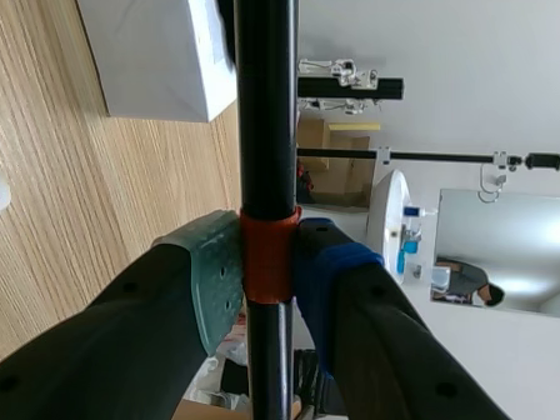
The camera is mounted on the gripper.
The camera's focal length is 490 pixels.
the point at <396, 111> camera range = 2.33 metres.
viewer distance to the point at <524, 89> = 2.02 metres.
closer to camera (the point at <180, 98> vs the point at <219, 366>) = The point at <180, 98>.
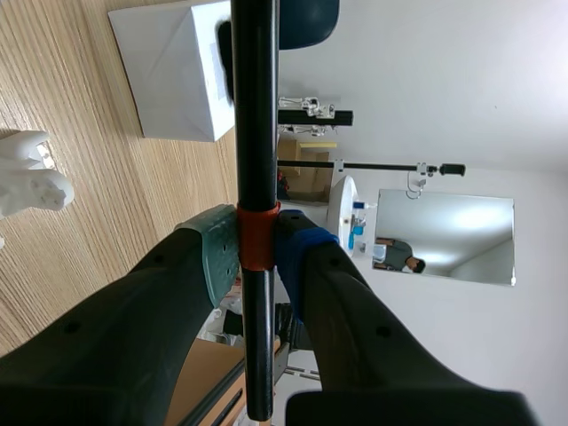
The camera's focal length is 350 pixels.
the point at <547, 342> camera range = 2.07 metres.
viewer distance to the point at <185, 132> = 0.33 metres.
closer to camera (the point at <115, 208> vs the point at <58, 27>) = The point at <58, 27>.
